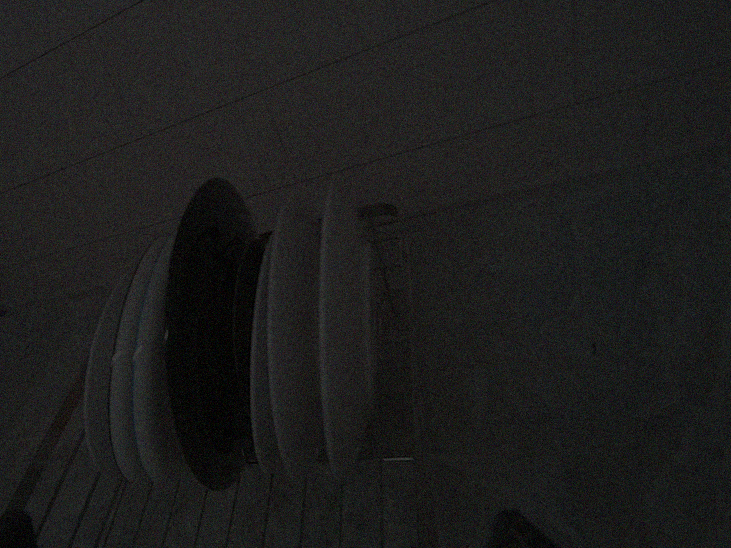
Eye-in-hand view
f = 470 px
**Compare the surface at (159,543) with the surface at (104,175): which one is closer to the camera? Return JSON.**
{"value": "surface at (159,543)"}

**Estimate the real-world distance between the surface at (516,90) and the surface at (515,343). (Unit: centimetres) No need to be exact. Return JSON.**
{"value_cm": 26}

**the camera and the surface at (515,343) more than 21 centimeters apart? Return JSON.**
{"value": true}

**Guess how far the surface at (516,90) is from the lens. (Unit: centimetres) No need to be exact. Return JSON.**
{"value_cm": 54}

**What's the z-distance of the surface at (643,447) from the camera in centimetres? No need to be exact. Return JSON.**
{"value_cm": 37}

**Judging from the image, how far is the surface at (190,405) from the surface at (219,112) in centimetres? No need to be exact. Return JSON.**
{"value_cm": 39}

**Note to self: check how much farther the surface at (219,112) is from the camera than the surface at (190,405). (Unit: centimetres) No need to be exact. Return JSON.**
{"value_cm": 28}

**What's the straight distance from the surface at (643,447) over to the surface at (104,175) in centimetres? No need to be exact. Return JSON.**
{"value_cm": 65}

